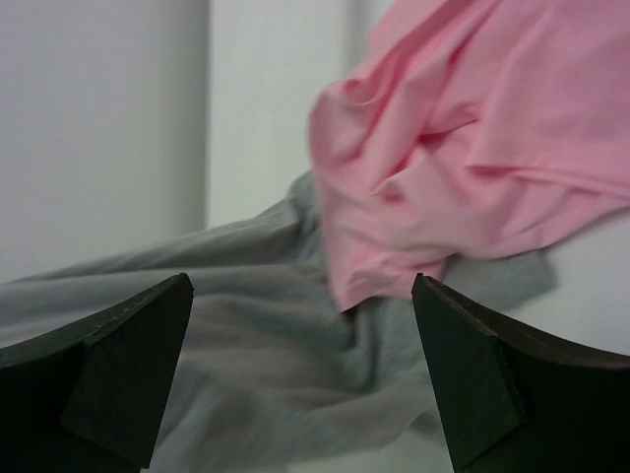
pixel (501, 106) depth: 24.2 centimetres.
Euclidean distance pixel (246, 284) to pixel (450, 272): 16.9 centimetres.
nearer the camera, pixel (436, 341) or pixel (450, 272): Pixel (436, 341).
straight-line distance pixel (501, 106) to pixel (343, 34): 20.8 centimetres.
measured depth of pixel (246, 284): 33.5 centimetres.
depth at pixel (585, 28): 21.1 centimetres.
